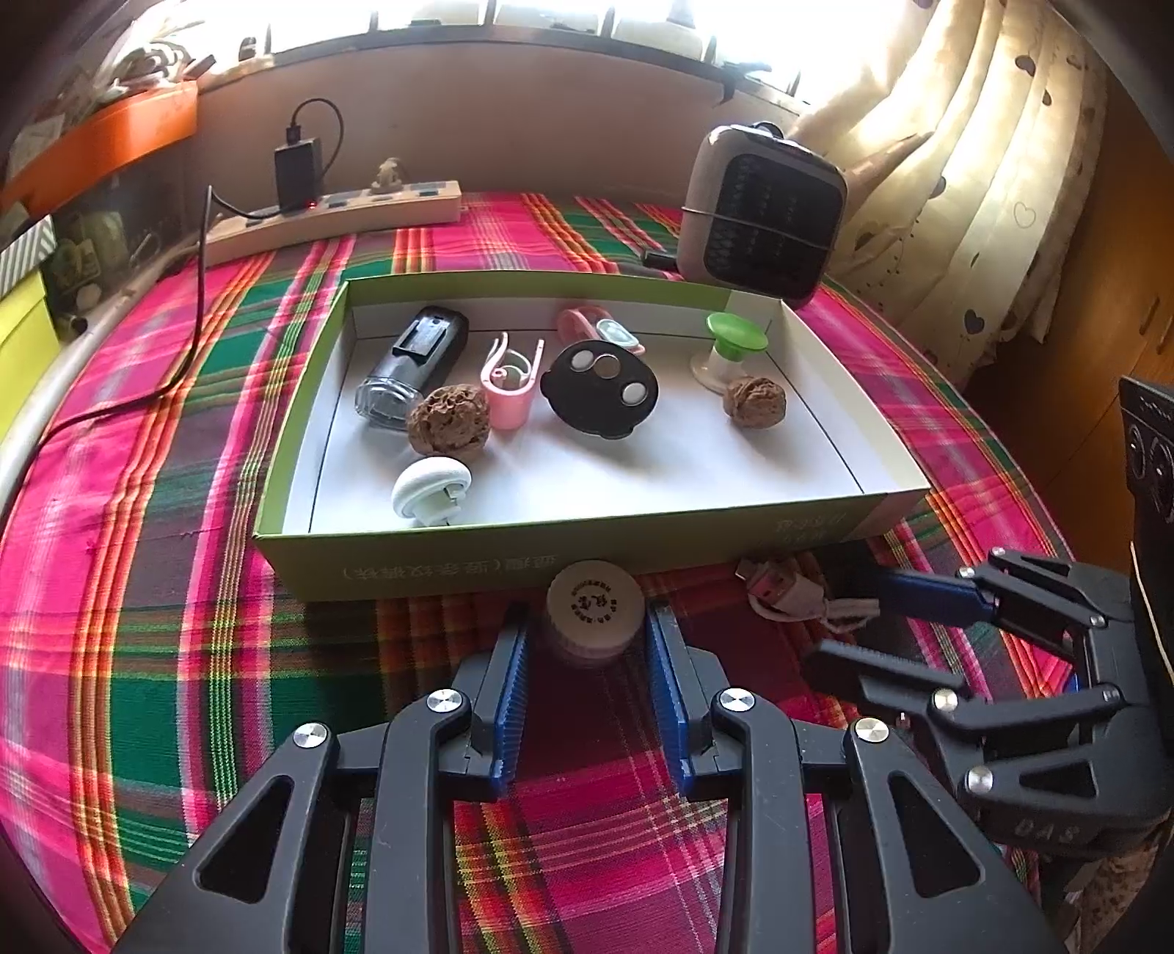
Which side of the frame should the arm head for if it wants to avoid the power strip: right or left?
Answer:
Right.
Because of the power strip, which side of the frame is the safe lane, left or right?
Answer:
Right.
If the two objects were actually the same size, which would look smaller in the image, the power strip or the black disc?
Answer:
The power strip.
